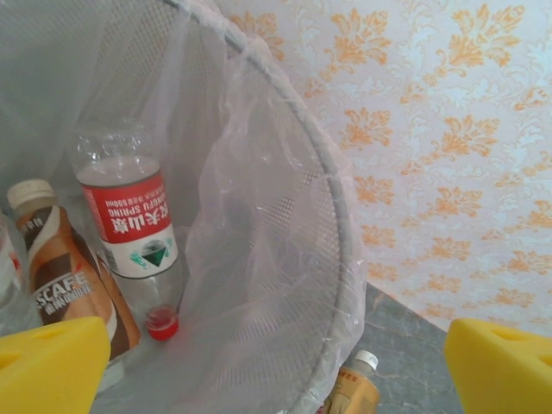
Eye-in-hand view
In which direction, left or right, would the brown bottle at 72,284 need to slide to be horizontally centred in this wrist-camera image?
right

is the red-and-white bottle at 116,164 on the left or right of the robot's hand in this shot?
left

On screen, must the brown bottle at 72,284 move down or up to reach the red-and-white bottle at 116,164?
up

